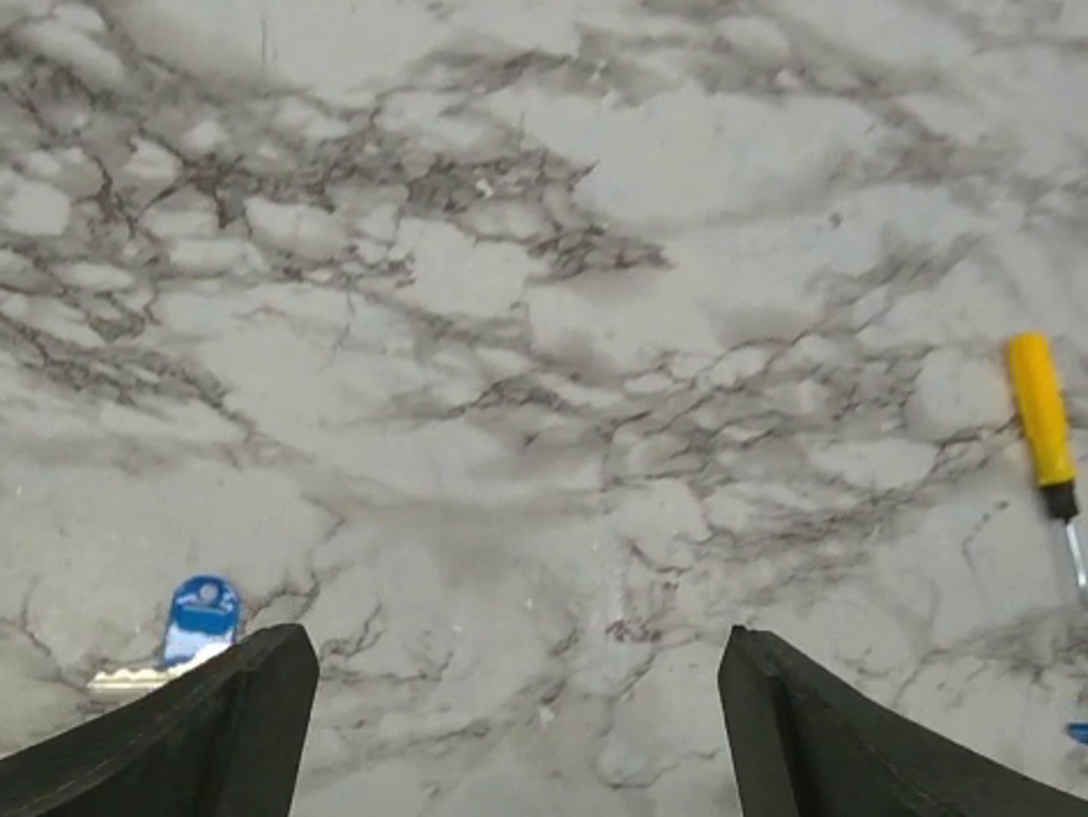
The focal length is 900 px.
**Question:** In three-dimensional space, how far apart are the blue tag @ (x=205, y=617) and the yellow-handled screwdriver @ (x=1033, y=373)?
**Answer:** It comes to 0.416 m.

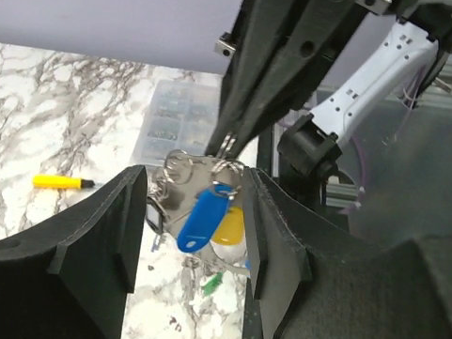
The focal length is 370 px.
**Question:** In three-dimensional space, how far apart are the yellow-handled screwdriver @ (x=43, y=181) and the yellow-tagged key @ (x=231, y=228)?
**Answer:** It comes to 0.471 m.

